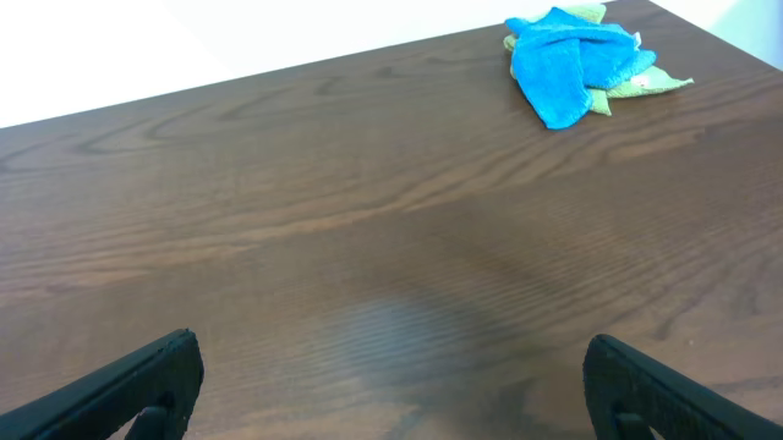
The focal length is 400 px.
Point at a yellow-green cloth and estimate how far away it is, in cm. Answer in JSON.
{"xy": [651, 83], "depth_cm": 47.5}
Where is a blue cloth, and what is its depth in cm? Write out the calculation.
Position in the image: (575, 54)
Endpoints: (520, 87), (603, 24)
Size in the image = √((603 − 520)² + (87 − 24)²) = 104 px
Physical size ≈ 12.8 cm
Depth = focal length × physical size / size in the image = 400 × 12.8 / 104 = 49.2 cm
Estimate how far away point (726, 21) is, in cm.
65.5
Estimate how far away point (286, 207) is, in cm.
41.4
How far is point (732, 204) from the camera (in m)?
0.357
